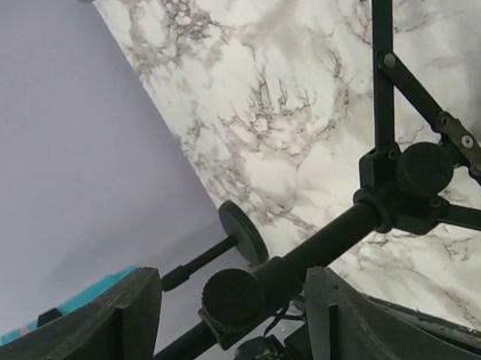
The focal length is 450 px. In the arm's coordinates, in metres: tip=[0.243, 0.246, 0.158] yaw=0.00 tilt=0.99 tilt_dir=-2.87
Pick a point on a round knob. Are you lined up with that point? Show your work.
Round knob: at (424, 170)
Where the gripper would land, going straight down: (444, 139)
Offset right in the image: about 0.003 m
Offset up in the image: about -0.007 m
Image right, in the arm's axes = (cos(yaw), sin(yaw)) = (cos(0.00), sin(0.00)) = (1.000, 0.000)
Image up, in the arm's axes = (-sin(yaw), cos(yaw)) = (0.000, 1.000)
Move = offset right * image right + offset up * image up = 0.003 * (1.000, 0.000) + (-0.007) * (0.000, 1.000) = (0.003, -0.007) m
Target = tip + move = (0.243, 0.246) + (0.003, -0.007) = (0.246, 0.239) m
Length of the move = sqrt(0.003^2 + (-0.007)^2) = 0.008 m
Lined up (within 0.02 m)? 0.008 < 0.02, so yes
